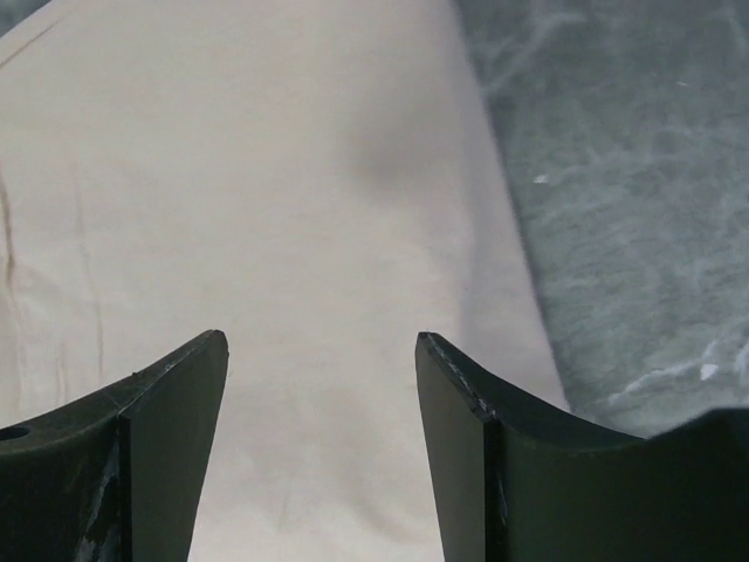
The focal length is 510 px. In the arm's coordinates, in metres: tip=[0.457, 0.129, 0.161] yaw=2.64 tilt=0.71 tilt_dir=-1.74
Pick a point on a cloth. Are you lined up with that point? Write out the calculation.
Cloth: pixel (246, 187)
Where the gripper would land, going straight down: (391, 270)
Offset right in the picture ≈ -0.085 m
Offset up in the picture ≈ 0.039 m
Picture right, in the arm's axes = (cos(yaw), sin(yaw)) = (cos(2.64), sin(2.64)) = (-0.877, 0.481)
Picture up, in the arm's axes = (-sin(yaw), cos(yaw)) = (-0.481, -0.877)
Move = offset right × picture right + offset up × picture up = -0.085 × (-0.877, 0.481) + 0.039 × (-0.481, -0.877) = (0.056, -0.075) m
Target = tip + move = (0.457, 0.129) + (0.056, -0.075) = (0.513, 0.054) m
Distance to move = √(0.056² + (-0.075)²) = 0.094 m
Lined up (within 0.02 m)? 0.094 ≥ 0.02, so no
